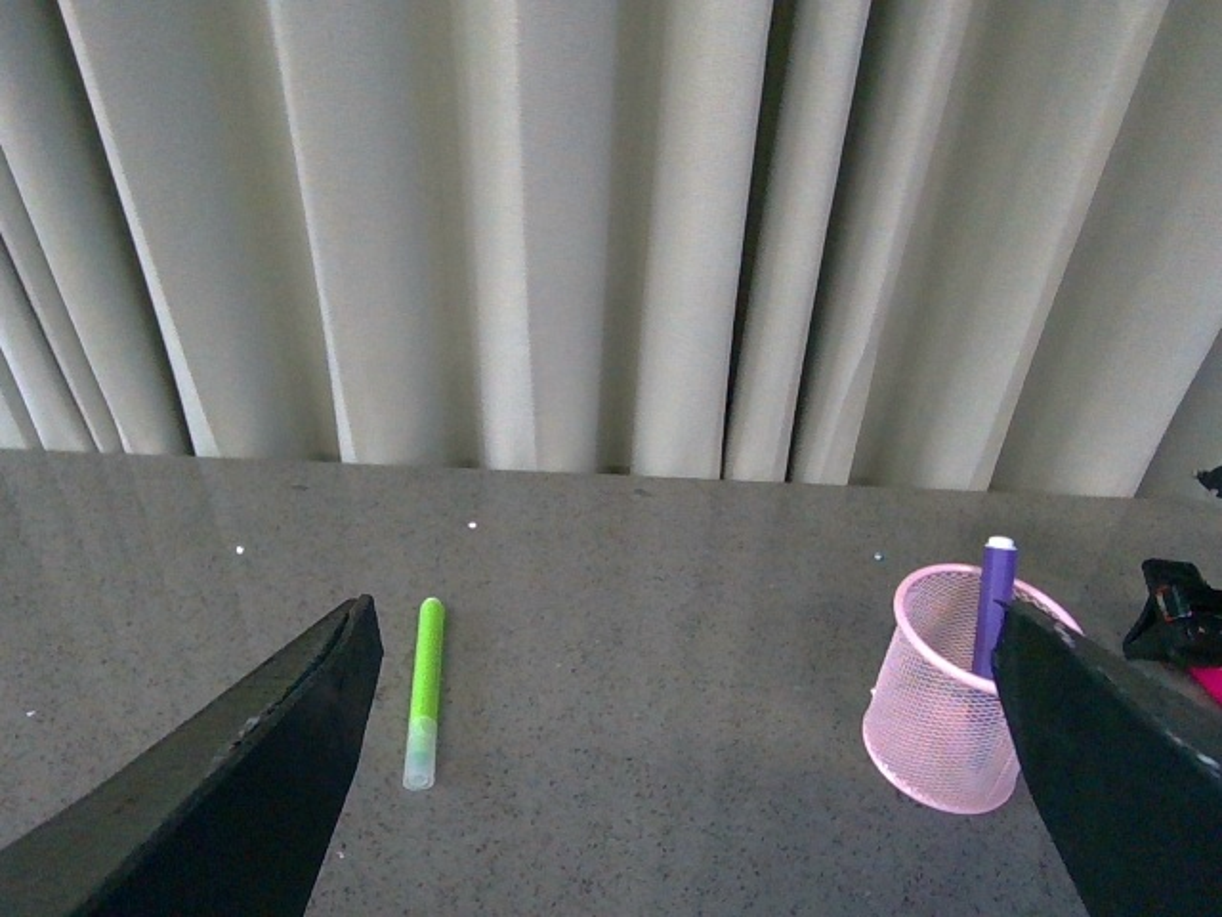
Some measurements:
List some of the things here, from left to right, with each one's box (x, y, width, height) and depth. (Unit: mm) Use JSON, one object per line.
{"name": "green marker", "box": [403, 598, 42, 193], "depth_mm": 391}
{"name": "pink mesh pen holder", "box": [863, 564, 218, 250], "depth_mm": 373}
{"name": "purple marker", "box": [972, 537, 46, 143], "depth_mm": 390}

